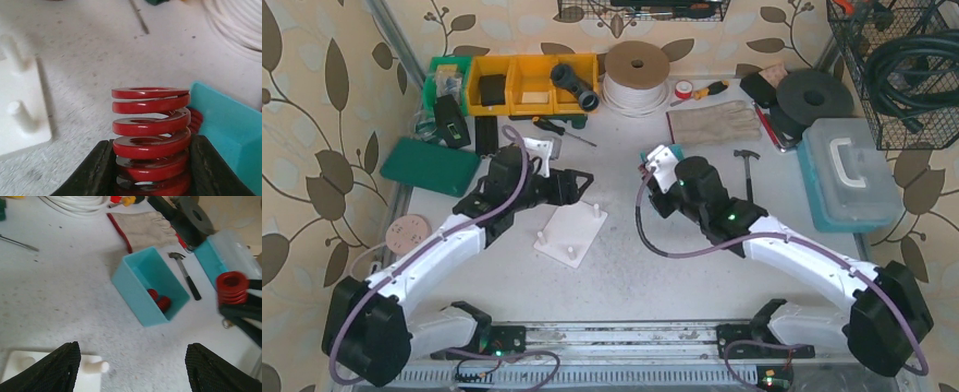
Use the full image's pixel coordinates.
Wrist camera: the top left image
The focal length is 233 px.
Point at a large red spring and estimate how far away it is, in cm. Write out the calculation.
Position in the image: (150, 132)
Edge pixels: (114, 150), (187, 150)
Apparent span = 187 - 114 = 73 px
Physical span ≈ 2.8 cm
Depth = focal length · physical span / apparent span = 233 · 2.8 / 73 = 8.9 cm
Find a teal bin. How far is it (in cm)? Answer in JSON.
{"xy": [237, 141], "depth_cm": 29.6}
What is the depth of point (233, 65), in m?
0.377
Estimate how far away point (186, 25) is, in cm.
40.8
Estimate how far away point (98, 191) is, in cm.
6.4
